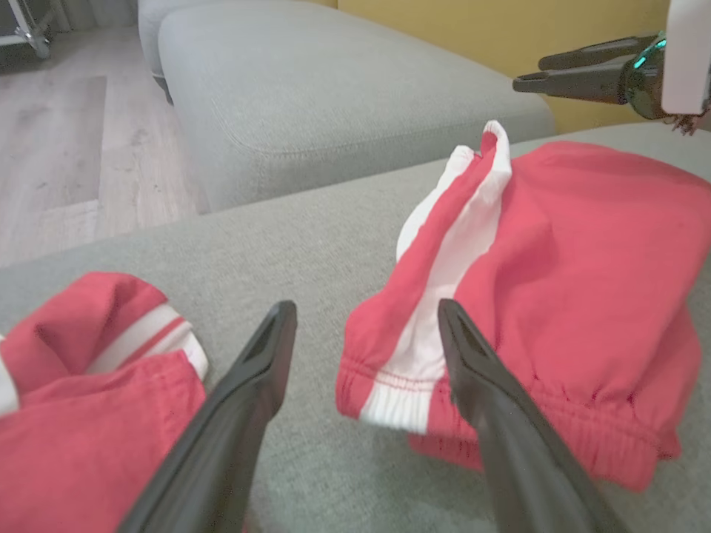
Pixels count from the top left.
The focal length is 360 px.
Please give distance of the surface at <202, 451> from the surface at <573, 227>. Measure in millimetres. around 194 mm
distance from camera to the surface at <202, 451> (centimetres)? around 6.2 cm
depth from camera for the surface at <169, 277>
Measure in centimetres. around 21.1 cm
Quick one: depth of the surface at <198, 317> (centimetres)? around 18.3 cm
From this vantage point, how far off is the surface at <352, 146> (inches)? around 18.2 in
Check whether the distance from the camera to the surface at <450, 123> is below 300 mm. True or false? false
